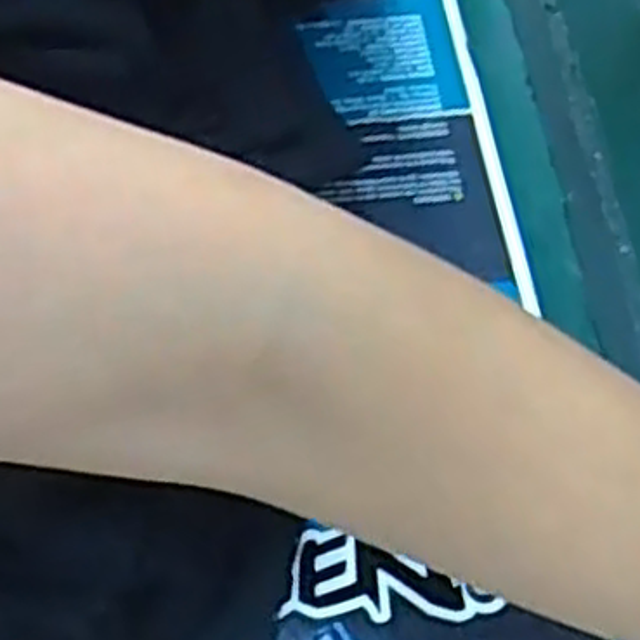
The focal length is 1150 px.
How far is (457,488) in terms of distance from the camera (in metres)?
0.263

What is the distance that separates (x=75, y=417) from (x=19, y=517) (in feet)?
0.258

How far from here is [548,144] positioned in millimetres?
430

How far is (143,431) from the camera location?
24.1cm

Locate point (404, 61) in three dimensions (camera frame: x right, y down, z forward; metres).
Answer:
(0.033, -0.100, 0.437)

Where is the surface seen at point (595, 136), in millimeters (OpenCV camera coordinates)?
(105, -71, 439)

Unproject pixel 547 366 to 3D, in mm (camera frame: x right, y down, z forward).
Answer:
(50, 10, 257)

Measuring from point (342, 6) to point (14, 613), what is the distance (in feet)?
0.874

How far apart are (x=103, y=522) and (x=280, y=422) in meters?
0.074

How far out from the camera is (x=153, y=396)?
9.04 inches

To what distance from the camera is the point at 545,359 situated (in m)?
0.258

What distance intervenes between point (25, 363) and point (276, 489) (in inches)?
3.00

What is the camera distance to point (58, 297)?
0.693 feet

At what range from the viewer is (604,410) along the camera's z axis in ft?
0.855

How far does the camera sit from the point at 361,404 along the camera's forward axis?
0.795 ft

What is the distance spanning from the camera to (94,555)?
29.4cm
